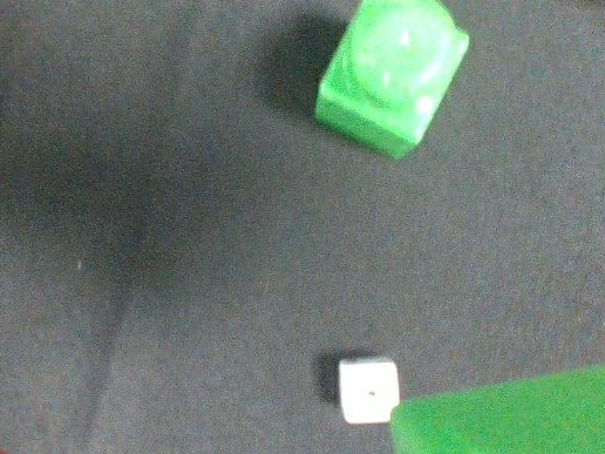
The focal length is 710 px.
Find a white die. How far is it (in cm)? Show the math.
Pixel: (368, 379)
Edges: (369, 358), (369, 422)
Size in pixels = 422 - 358 = 64 px
True size ≈ 1.9 cm
Distance = focal length × true size / size in pixels = 710 × 1.9 / 64 = 21.1 cm
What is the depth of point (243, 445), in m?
0.234
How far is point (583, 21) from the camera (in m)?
0.231
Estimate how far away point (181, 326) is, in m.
0.235
